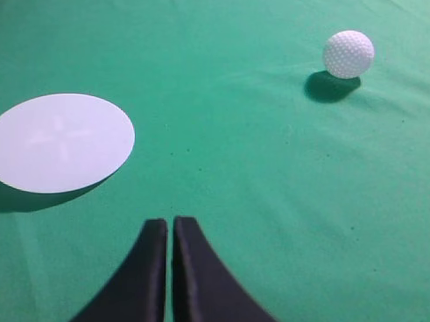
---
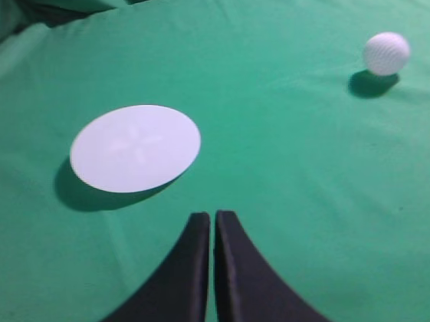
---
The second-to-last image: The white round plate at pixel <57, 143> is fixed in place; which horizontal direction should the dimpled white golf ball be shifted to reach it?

left

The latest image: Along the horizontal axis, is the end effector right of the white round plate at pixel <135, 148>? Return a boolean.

true

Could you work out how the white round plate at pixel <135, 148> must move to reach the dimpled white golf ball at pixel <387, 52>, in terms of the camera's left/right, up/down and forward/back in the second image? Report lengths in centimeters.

right 22.5 / up 8.6 / back 0.6

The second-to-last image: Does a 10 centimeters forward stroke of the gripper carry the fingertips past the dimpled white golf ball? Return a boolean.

false

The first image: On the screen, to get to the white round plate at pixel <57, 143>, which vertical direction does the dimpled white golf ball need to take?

down

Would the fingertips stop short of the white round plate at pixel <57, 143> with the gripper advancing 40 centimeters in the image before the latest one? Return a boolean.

false

